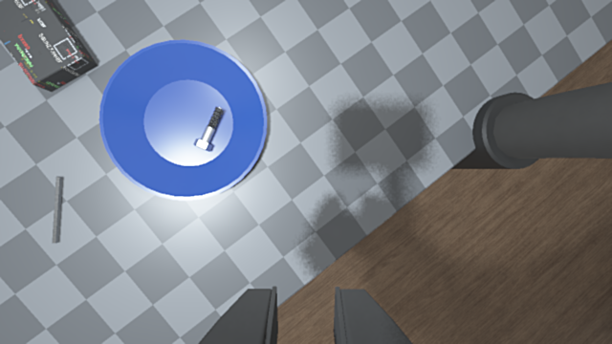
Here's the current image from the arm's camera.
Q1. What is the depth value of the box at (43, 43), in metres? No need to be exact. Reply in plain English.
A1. Looking through the camera, the box at (43, 43) is about 0.30 m away.

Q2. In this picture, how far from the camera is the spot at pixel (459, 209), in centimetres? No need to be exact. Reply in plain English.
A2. The distance between the lens and the spot at pixel (459, 209) is 135 cm.

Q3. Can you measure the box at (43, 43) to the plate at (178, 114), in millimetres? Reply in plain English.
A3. Measured in 3D, the distance from the box at (43, 43) to the plate at (178, 114) is 125 mm.

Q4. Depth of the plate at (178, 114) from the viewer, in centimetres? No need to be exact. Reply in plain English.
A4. The depth of the plate at (178, 114) is 35 cm.

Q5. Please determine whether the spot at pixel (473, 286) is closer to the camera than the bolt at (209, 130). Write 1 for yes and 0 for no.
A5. 0

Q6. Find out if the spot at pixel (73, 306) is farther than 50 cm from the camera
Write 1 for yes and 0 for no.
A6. 0

